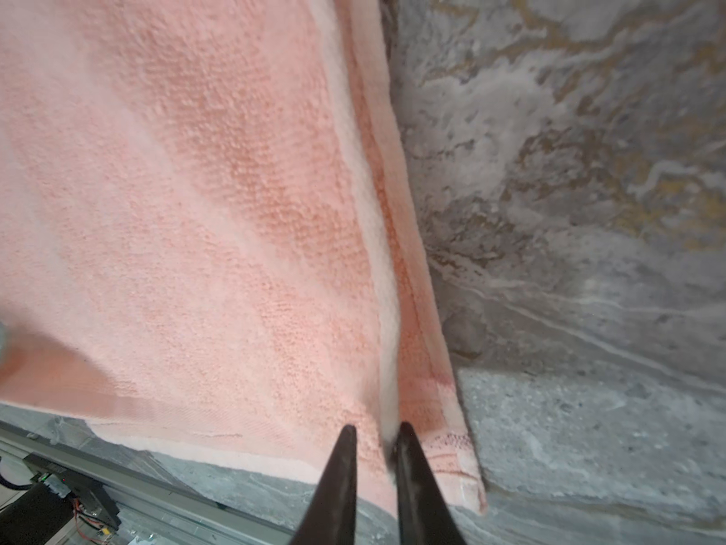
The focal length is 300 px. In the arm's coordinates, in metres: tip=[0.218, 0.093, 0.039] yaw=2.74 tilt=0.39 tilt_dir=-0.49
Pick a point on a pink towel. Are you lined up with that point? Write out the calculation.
Pink towel: pixel (193, 250)
Going straight down, the gripper lands at: (374, 439)
Gap right in the picture ~ -0.070 m
Gap up in the picture ~ 0.046 m
Picture right, in the arm's axes = (cos(yaw), sin(yaw)) = (cos(2.74), sin(2.74)) = (-0.920, 0.391)
Picture up, in the arm's axes = (-sin(yaw), cos(yaw)) = (-0.391, -0.920)
Move = gap right * picture right + gap up * picture up = -0.070 * (-0.920, 0.391) + 0.046 * (-0.391, -0.920) = (0.046, -0.070) m
Target = tip + move = (0.218, 0.093) + (0.046, -0.070) = (0.264, 0.023) m
Length of the move = sqrt(0.046**2 + (-0.070)**2) = 0.084 m
Lined up (within 0.02 m)? 0.084 >= 0.02, so no
